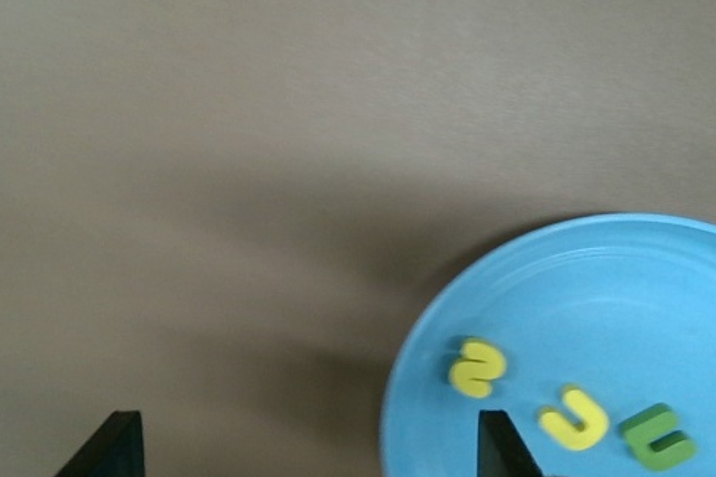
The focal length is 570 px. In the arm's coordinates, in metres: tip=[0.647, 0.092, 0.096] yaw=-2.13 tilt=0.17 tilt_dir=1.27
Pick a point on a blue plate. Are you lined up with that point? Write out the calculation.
Blue plate: at (641, 310)
Where the gripper would land: (360, 315)
Offset right in the picture ~ 0.119 m
Offset up in the picture ~ 0.007 m
Picture right, in the arm's axes = (cos(yaw), sin(yaw)) = (cos(-2.13), sin(-2.13)) = (-0.531, -0.848)
Picture up, in the arm's axes = (-sin(yaw), cos(yaw)) = (0.848, -0.531)
Move = offset right * picture right + offset up * picture up = 0.119 * (-0.531, -0.848) + 0.007 * (0.848, -0.531) = (-0.057, -0.105) m
Target = tip + move = (0.647, 0.092) + (-0.057, -0.105) = (0.590, -0.013) m
Distance to move = sqrt((-0.057)**2 + (-0.105)**2) = 0.119 m
Lined up (within 0.02 m)? 0.119 >= 0.02, so no
